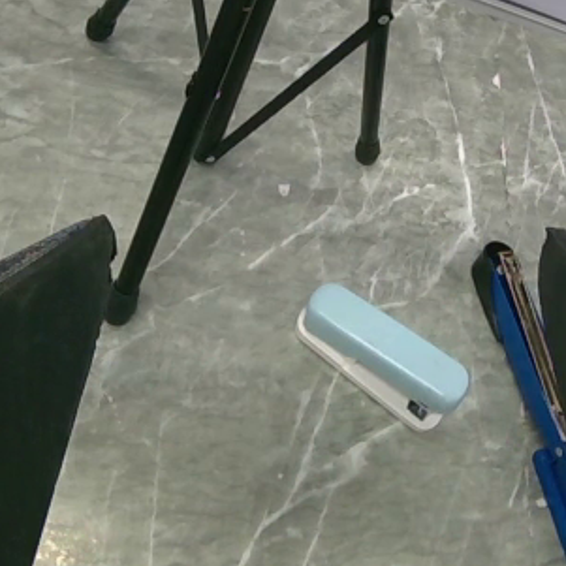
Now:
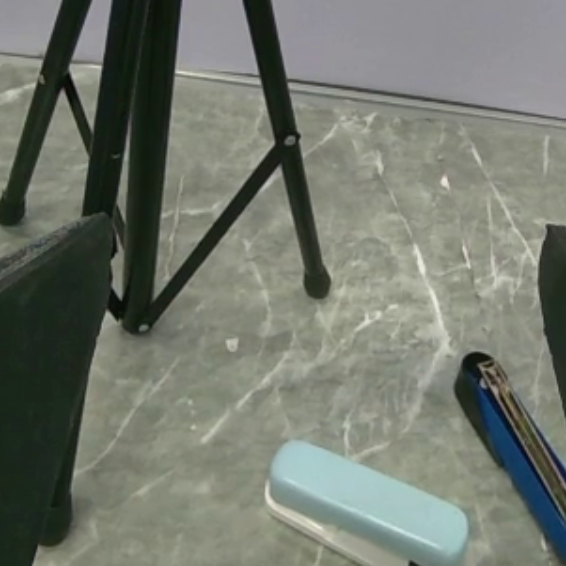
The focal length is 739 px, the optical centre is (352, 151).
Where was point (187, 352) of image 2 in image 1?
[243, 188]
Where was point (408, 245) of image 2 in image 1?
[453, 133]
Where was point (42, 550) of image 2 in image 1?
[107, 327]
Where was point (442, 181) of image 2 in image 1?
[494, 79]
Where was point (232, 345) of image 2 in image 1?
[284, 190]
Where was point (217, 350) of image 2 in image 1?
[270, 192]
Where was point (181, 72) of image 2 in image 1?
out of view
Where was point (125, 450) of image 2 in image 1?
[182, 261]
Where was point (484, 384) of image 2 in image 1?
[500, 270]
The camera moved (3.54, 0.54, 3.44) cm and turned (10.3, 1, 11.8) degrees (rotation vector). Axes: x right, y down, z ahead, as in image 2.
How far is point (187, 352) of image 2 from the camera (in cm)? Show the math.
Same point in image 1: (243, 188)
Lens distortion: small
Corrected for the turn = (243, 188) rotated by (-10.3, -1, -11.8) degrees = (251, 347)
Parallax in x = 251 − 187 = 64 px
Pixels from centre = 251 − 352 = -101 px
Depth = (focal length × move right − pixels from centre × move ahead) / parallax = (739 × 3.54 − (-101) × 3.44) / 64 = (2616.06 − (-347.44)) / 64 = 2963.5 / 64 = 46.3 cm
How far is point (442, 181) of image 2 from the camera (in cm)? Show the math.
Same point in image 1: (494, 79)
Lens distortion: small
Corrected for the turn = (494, 79) rotated by (-10.3, -1, -11.8) degrees = (476, 185)
Parallax in x = 476 − 442 = 34 px
Pixels from centre = 476 − 352 = 124 px
Depth = (focal length × move right − pixels from centre × move ahead) / parallax = (739 × 3.54 − 124 × 3.44) / 34 = (2616.06 − 426.56) / 34 = 2189.5 / 34 = 64.4 cm
